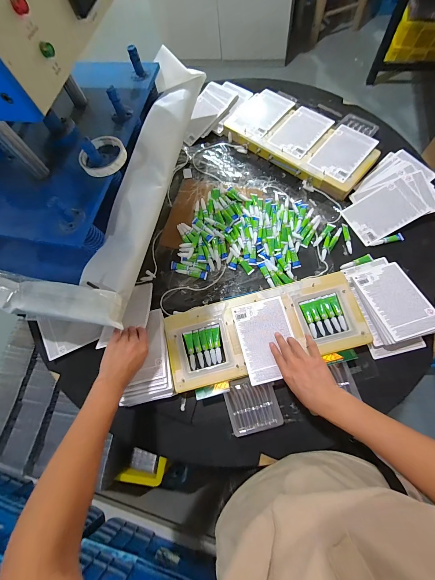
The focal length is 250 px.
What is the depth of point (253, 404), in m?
0.515
